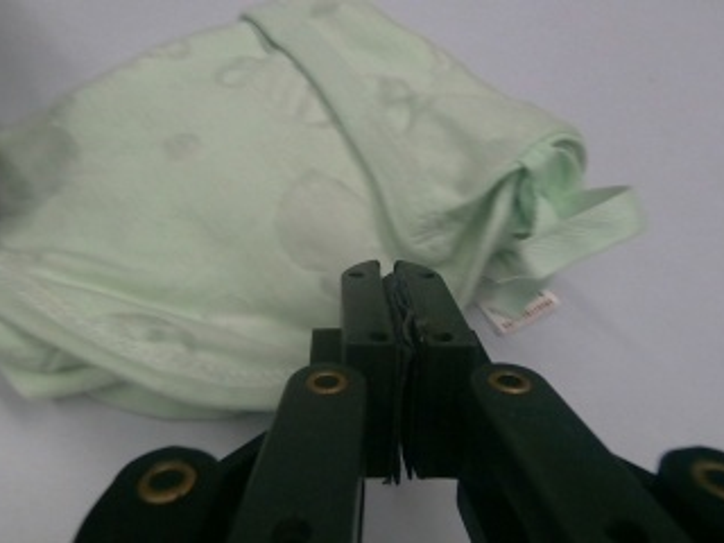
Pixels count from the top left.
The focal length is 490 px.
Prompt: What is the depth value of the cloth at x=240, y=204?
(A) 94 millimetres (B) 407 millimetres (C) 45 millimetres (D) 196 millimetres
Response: (A) 94 millimetres

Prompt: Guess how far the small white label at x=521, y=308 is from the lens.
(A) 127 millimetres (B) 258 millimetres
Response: (A) 127 millimetres

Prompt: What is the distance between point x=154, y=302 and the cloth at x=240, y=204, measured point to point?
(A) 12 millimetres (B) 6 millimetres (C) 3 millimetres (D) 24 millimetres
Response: (D) 24 millimetres

